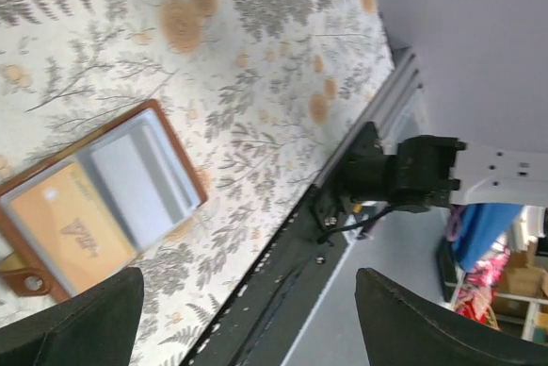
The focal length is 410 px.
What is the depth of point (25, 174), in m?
0.274
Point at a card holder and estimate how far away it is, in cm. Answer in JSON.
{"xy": [92, 205], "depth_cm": 30.2}
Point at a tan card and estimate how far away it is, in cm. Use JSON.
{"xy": [62, 212], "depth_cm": 28.6}
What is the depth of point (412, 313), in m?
0.097
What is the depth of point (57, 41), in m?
0.286
